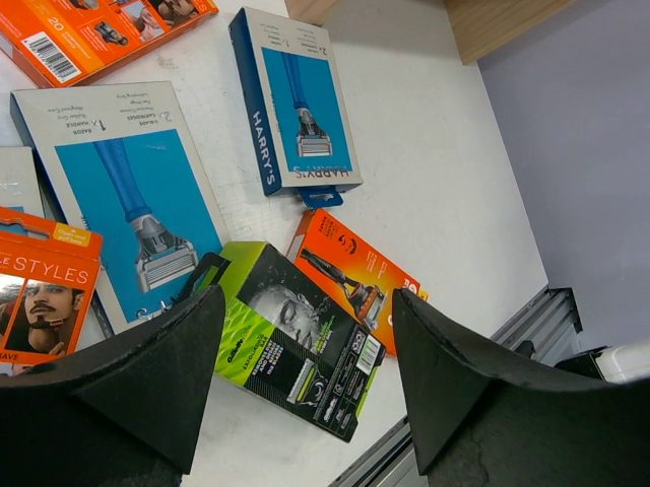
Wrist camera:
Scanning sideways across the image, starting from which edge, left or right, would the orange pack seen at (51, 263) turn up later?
Right
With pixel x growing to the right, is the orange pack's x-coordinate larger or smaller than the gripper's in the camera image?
Smaller
